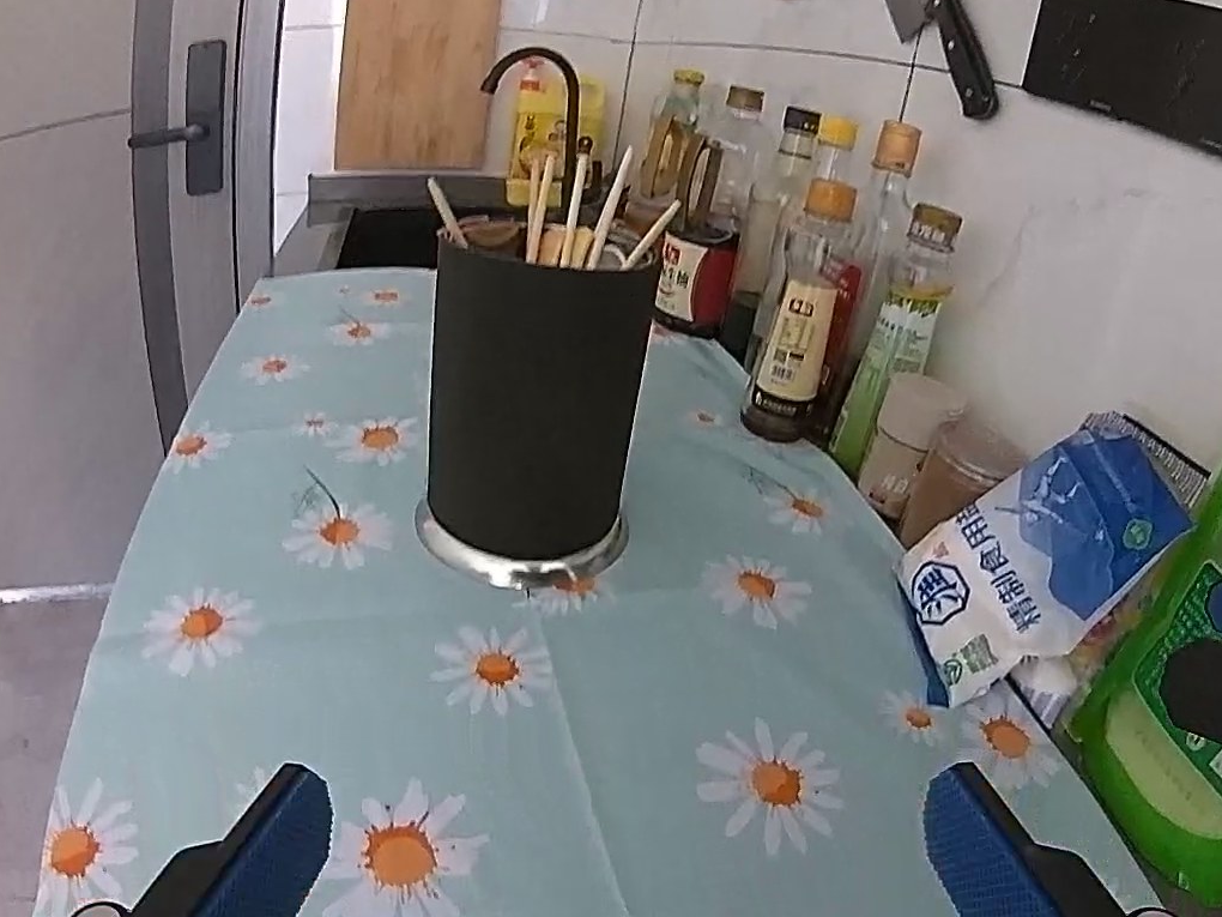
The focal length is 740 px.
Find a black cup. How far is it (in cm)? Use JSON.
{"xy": [536, 402], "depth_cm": 32.4}
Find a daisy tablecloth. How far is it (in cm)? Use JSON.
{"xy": [582, 798], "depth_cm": 28.1}
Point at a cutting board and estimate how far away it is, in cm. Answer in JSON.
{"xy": [417, 66], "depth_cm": 96.2}
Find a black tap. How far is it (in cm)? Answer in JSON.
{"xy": [573, 110], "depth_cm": 96.8}
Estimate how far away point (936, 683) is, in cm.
36.1
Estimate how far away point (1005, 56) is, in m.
0.373
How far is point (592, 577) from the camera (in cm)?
38.9
